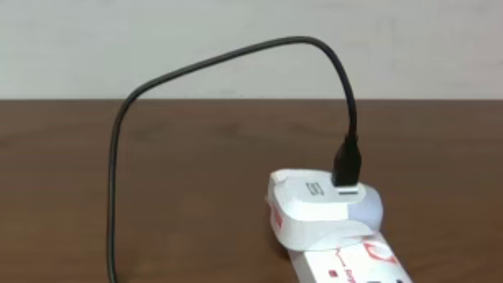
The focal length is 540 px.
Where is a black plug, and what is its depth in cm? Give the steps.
Position in the image: (346, 160)
Opposite edges: (346, 137), (346, 186)
Size in the image = 186 − 137 = 49 px
Actual size ≈ 3.3 cm
Distance from the camera = focal length × actual size / size in the image = 540 × 3.3 / 49 = 36.4 cm
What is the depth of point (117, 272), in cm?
36.0
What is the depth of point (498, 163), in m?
0.507
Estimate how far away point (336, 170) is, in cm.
35.1
